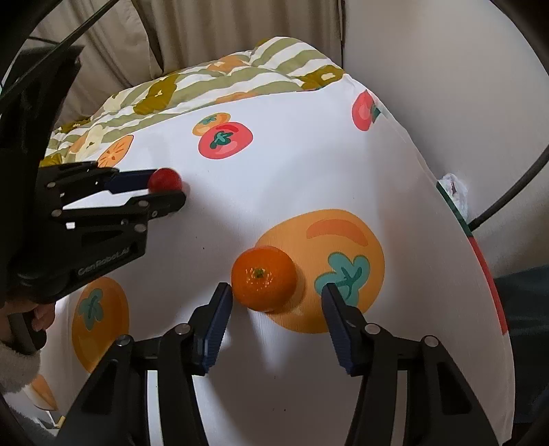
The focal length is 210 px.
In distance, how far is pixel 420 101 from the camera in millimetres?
485

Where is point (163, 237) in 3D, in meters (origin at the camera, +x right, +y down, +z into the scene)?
(-0.090, 0.002, 0.155)

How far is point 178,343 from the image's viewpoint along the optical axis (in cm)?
6.5

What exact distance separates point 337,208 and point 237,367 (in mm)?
128

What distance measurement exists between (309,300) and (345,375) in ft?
0.175

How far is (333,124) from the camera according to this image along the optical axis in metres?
0.193

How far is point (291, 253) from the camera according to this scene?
138 millimetres

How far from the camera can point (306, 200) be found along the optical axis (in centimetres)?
15.6

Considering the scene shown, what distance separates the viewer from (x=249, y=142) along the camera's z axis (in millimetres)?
193

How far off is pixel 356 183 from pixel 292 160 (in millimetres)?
59

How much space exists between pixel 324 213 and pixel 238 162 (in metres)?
0.091

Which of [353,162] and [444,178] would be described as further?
[444,178]

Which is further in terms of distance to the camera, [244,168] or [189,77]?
[189,77]

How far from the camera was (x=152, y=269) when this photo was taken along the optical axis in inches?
5.62

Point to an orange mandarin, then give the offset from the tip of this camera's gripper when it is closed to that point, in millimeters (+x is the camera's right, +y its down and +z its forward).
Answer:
(263,277), offset (-7, -15, -26)

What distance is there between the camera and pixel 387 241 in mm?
133

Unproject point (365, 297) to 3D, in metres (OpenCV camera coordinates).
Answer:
(0.057, 0.040, 0.119)

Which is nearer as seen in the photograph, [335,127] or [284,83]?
[335,127]

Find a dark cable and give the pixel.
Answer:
[511, 195]
